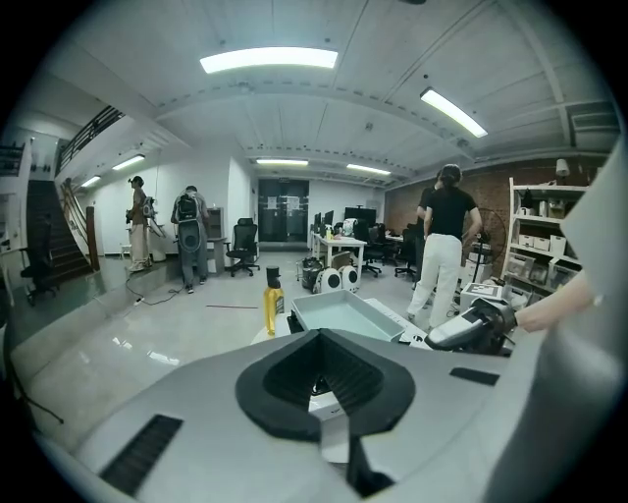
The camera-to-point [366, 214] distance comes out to 476 cm.
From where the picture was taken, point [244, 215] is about 342 cm away.
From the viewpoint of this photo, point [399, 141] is 228 cm away.
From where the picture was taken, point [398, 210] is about 433 cm away.
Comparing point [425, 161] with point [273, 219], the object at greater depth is point [273, 219].
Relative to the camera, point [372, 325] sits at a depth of 30 cm.
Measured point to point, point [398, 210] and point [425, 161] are 176 cm apart.
